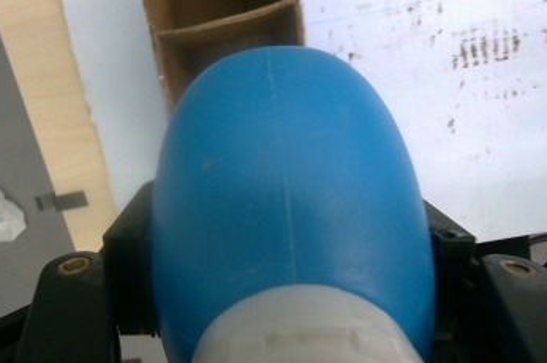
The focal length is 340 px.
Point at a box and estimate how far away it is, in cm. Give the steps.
Position in the image: (203, 29)
Edge pixels: (155, 56), (300, 26)
Size in the image = sqrt((300 - 155)**2 + (56 - 26)**2) = 148 px
Real size ~ 9.9 cm
Depth = focal length * real size / size in the image = 340 * 9.9 / 148 = 22.7 cm
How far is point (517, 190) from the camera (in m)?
0.424
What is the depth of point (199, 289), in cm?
6.6
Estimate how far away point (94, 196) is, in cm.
44.9
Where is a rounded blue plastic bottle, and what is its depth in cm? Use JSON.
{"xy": [288, 201], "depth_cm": 6.7}
